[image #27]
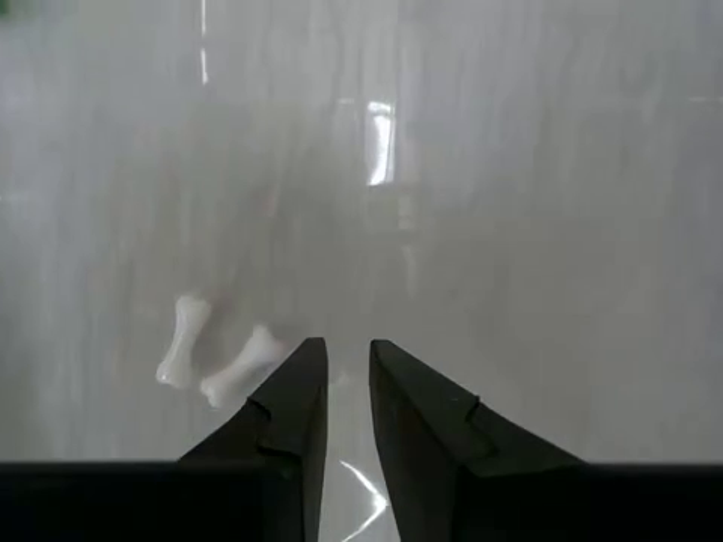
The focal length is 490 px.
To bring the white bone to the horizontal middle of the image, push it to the right.
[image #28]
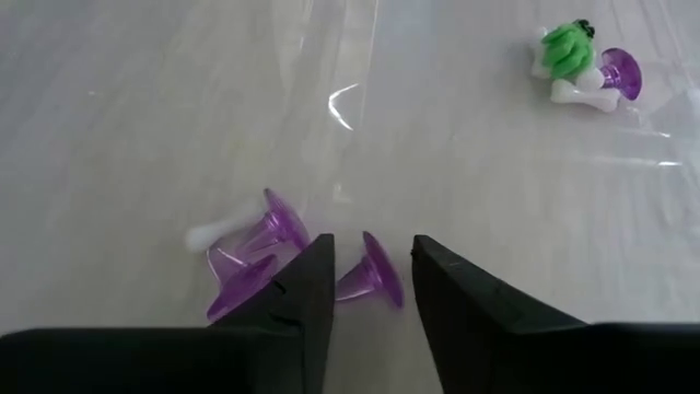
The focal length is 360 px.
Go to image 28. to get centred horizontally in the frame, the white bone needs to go left.
